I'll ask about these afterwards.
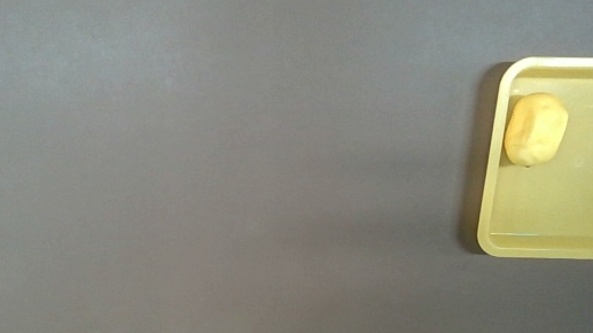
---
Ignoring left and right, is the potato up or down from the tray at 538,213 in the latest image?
up
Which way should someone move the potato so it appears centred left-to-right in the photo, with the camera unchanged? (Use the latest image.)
left
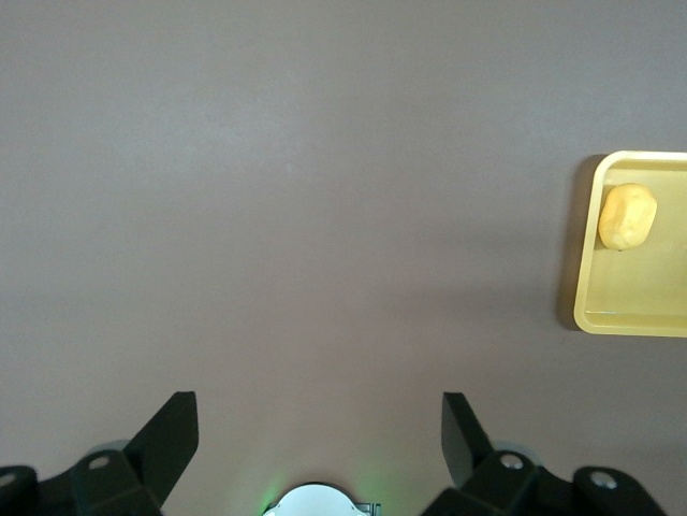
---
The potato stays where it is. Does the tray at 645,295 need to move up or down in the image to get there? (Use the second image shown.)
up
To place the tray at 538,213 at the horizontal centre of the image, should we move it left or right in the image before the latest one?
left
